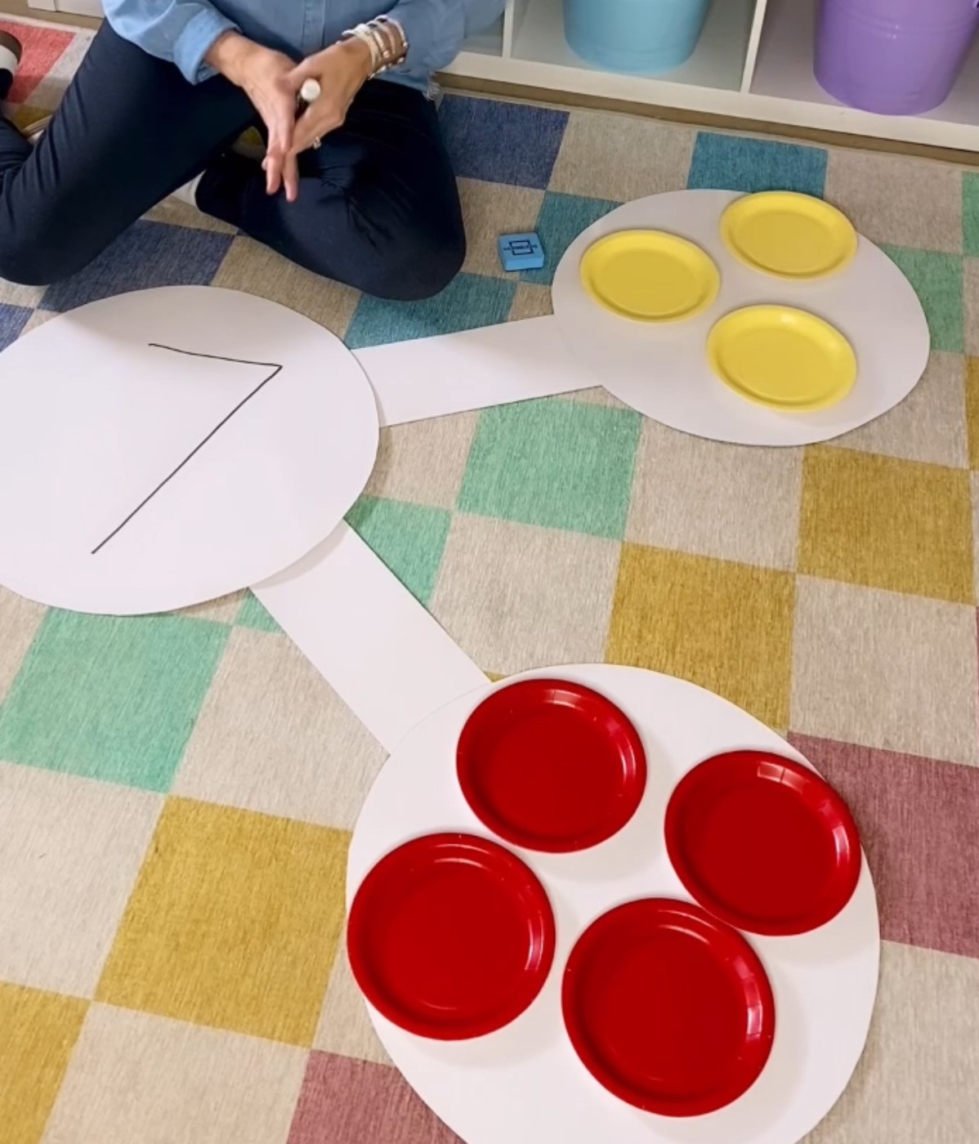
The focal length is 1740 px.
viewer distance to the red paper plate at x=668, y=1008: 194cm.
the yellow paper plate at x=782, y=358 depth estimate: 246cm.
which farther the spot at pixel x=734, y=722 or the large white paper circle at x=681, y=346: The large white paper circle at x=681, y=346.
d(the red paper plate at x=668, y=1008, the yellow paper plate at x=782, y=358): 97cm.
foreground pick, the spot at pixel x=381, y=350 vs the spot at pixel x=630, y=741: The spot at pixel x=630, y=741.
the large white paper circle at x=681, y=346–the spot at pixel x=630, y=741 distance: 66cm.
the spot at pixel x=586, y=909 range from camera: 199cm.
